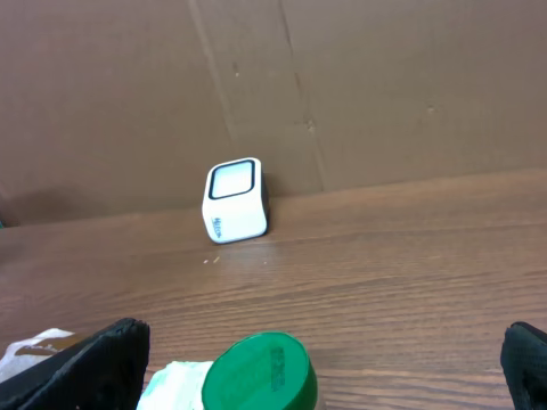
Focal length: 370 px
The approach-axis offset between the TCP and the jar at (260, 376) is 8.3 cm.
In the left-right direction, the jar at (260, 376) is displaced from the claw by 4.0 cm left.
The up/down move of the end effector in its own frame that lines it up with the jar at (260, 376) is 11.2 cm down.
